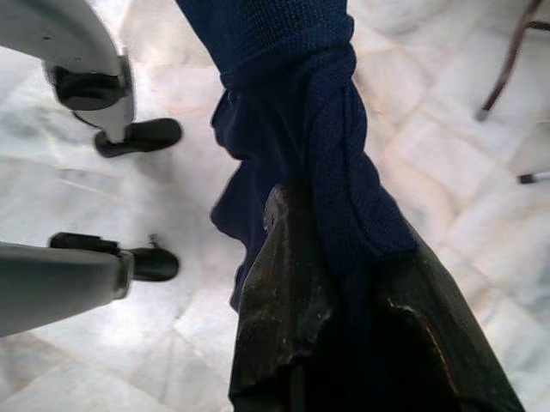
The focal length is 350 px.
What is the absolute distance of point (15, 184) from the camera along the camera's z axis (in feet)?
2.269

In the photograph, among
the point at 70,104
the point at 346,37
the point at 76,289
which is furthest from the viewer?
the point at 70,104

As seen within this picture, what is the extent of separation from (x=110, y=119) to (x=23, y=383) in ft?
1.816

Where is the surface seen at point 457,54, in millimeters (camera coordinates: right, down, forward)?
(460, -375, 879)

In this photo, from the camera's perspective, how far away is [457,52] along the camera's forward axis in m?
0.880

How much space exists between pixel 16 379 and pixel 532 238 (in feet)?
3.854

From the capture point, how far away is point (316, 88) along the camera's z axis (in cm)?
7.1

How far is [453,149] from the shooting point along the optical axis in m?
0.851

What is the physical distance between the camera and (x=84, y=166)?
27.99 inches

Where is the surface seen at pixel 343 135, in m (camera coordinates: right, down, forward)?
(0.013, -0.013, 0.068)

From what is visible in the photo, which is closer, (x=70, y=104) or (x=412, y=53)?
(x=70, y=104)

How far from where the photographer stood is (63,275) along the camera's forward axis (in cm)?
30.9

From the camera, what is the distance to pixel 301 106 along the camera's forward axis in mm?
75

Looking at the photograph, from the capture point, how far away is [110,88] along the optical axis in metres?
0.414

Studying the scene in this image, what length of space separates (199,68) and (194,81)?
0.115 ft

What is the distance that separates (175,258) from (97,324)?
199 mm

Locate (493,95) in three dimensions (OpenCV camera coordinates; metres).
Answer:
(0.520, -0.254, 0.827)

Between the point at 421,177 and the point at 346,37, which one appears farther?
the point at 421,177

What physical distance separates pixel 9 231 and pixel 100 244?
16.70 inches

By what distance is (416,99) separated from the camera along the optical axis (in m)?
0.856

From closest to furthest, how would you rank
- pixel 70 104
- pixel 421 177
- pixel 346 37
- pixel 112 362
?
pixel 346 37 < pixel 70 104 < pixel 112 362 < pixel 421 177

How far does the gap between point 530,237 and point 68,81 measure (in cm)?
100.4

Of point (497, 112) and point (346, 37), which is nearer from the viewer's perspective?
point (346, 37)
